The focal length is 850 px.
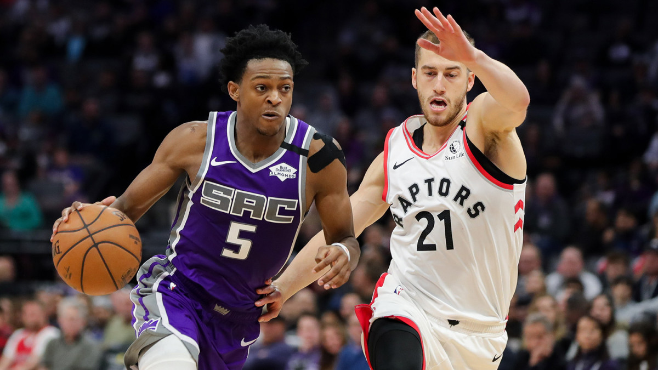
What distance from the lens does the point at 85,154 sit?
16.6 meters

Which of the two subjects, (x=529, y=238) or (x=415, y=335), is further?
(x=529, y=238)

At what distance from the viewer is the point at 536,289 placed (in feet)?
31.6

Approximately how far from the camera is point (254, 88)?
516cm

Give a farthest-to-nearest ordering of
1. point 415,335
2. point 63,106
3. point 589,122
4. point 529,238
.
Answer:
point 63,106
point 589,122
point 529,238
point 415,335

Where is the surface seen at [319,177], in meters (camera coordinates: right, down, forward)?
(-0.06, -0.04, 5.32)

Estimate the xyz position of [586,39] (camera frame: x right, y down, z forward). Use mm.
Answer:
(4745, -2688, 15641)

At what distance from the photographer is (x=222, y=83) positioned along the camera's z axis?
18.0 feet

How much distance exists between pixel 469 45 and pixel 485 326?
175 centimetres

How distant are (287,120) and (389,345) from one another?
158 centimetres

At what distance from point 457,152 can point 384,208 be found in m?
0.81

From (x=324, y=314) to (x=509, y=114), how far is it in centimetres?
571

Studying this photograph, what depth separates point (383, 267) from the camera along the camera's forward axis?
10.7 metres

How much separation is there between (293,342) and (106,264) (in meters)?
5.81

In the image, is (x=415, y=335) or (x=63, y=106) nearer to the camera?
(x=415, y=335)

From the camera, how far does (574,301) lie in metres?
8.77

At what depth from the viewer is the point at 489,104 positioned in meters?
4.90

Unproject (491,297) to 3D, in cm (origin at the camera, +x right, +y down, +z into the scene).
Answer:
(100, 69, 524)

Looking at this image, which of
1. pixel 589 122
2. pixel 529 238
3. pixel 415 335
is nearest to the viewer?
pixel 415 335

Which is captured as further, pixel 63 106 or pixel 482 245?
pixel 63 106

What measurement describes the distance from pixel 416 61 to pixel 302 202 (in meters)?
1.21

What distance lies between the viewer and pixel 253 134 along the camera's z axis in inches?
208

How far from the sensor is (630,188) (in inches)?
466
